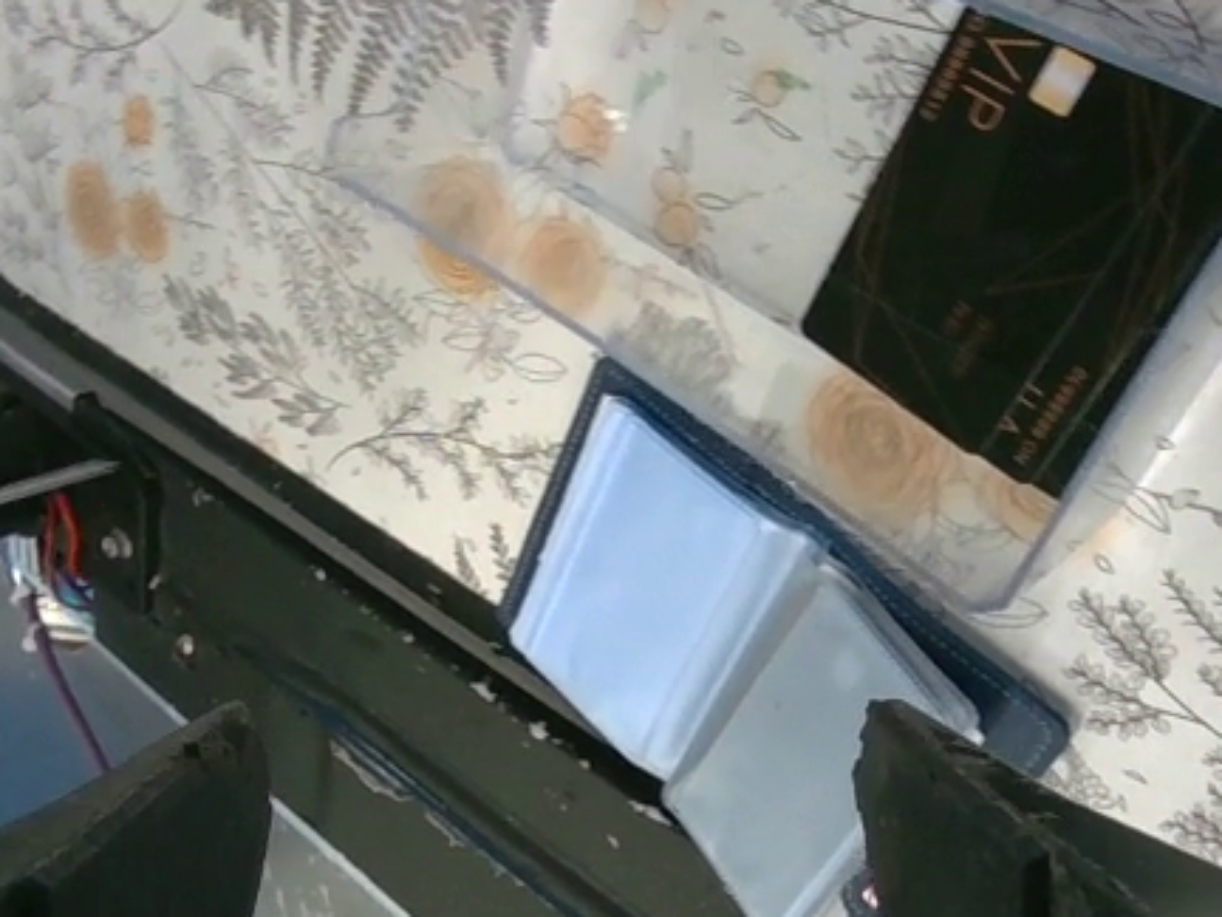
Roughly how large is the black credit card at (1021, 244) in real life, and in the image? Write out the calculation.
True size ≈ 8.0 cm
Endpoints: (919, 415), (1126, 70)
Size in pixels = √((1126 − 919)² + (415 − 70)²) = 402 px
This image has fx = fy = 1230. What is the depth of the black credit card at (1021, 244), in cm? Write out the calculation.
Depth = focal length × true size / size in pixels = 1230 × 8.0 / 402 = 24.5 cm
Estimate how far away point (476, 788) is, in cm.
44.2
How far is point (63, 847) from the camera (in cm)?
9.5
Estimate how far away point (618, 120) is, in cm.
32.1
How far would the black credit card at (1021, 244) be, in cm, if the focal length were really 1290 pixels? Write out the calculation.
Depth = focal length × true size / size in pixels = 1290 × 8.0 / 402 = 25.7 cm
